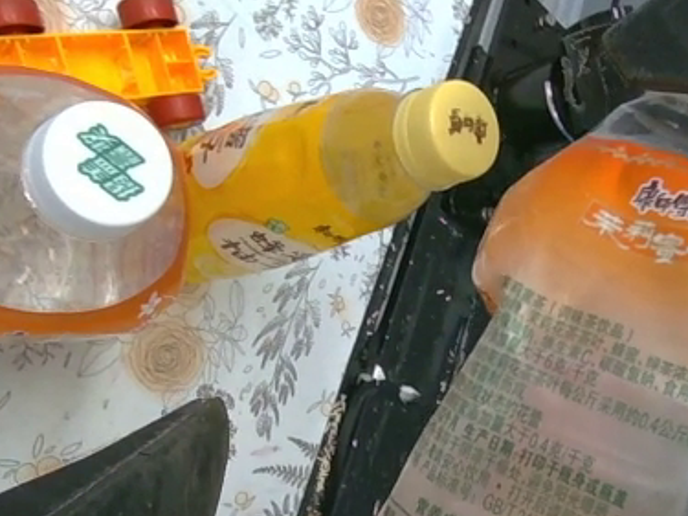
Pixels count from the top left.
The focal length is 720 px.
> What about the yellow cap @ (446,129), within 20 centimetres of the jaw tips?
Yes
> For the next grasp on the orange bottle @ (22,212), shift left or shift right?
Left
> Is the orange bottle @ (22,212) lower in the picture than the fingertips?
No
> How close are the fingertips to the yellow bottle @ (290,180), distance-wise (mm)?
Approx. 128 millimetres
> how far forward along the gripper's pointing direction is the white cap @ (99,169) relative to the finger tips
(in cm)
Approx. 5.0 centimetres
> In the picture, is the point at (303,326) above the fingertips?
Yes
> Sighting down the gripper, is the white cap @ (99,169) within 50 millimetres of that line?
No
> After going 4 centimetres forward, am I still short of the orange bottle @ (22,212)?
Yes
